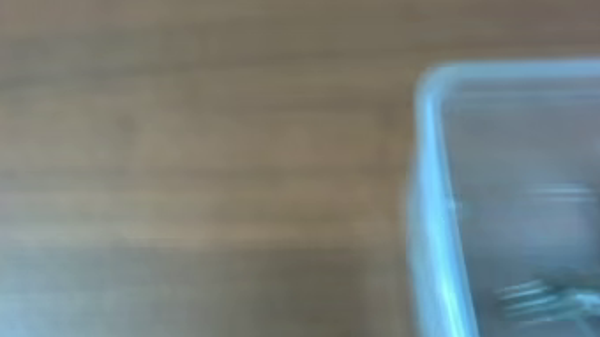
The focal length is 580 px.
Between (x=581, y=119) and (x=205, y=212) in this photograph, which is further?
(x=205, y=212)

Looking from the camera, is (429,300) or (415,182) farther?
(415,182)

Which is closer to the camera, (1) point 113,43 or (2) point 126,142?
(2) point 126,142

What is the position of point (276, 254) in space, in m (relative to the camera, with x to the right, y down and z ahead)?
(-0.014, 0.050, 0.325)

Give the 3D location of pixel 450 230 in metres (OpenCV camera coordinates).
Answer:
(0.059, 0.025, 0.235)

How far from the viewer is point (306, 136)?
14.61 inches

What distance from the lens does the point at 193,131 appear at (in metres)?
0.370

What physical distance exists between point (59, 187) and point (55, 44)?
0.124 meters

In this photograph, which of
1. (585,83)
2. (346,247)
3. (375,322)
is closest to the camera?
(585,83)

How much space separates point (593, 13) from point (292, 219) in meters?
0.270

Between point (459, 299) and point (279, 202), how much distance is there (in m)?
0.148

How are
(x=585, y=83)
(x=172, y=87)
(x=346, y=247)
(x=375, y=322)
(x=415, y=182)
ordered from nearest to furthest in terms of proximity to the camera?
(x=585, y=83)
(x=375, y=322)
(x=346, y=247)
(x=415, y=182)
(x=172, y=87)

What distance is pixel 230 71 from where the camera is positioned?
0.399 m

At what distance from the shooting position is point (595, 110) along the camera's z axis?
29.7 centimetres

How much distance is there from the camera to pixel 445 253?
23.2 centimetres

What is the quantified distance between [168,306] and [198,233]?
0.047 metres

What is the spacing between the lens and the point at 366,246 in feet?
1.086

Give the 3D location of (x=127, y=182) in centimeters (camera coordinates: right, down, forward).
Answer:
(-10.7, 0.9, 34.8)

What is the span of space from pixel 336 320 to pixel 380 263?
0.139ft

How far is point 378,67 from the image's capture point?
0.404 meters

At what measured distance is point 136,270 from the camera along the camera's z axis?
12.45 inches

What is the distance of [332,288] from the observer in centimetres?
31.6

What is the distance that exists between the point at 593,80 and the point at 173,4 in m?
0.287
